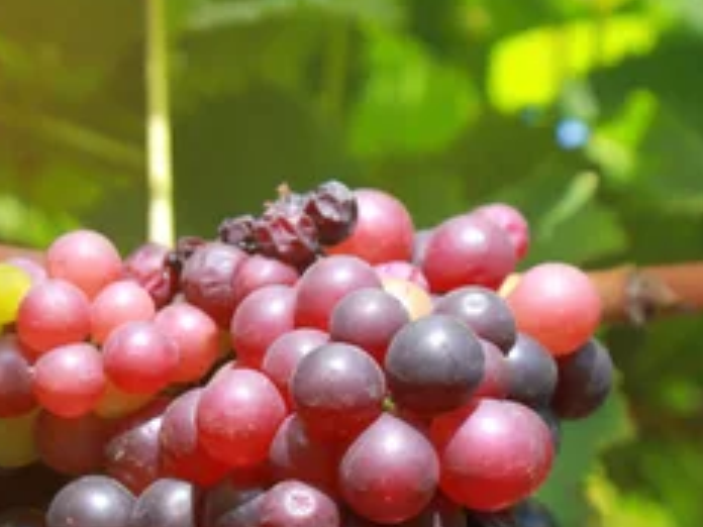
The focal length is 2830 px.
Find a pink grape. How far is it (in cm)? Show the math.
Position in the image: (492, 455)
Edges: (440, 464), (553, 440)
Apparent size = sqrt((553 - 440)**2 + (464 - 440)**2) = 116 px
Physical size ~ 2.0 cm
Depth = focal length * physical size / apparent size = 2830 * 2.0 / 116 = 48.8 cm
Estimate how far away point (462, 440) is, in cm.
49.2
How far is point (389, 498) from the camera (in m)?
0.485
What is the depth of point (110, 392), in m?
0.527
